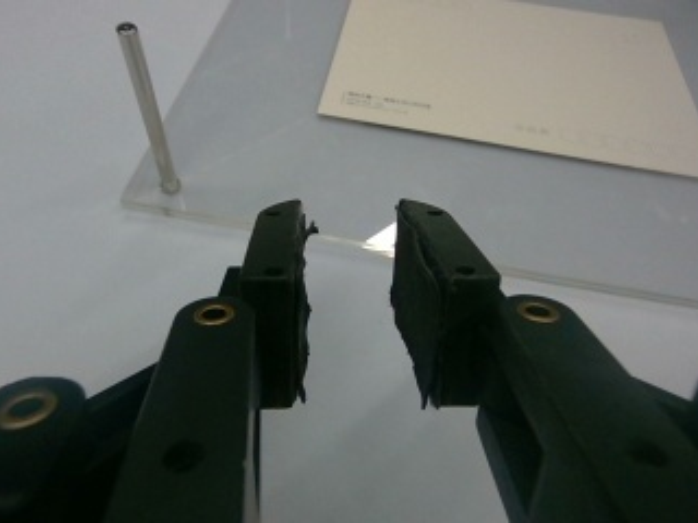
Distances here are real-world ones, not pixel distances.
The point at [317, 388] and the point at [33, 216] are 13 centimeters apart.
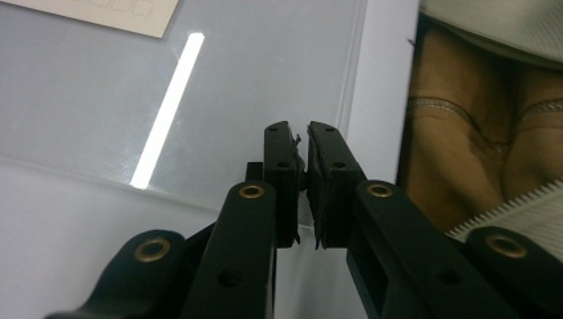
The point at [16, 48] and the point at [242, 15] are 10 centimeters apart.
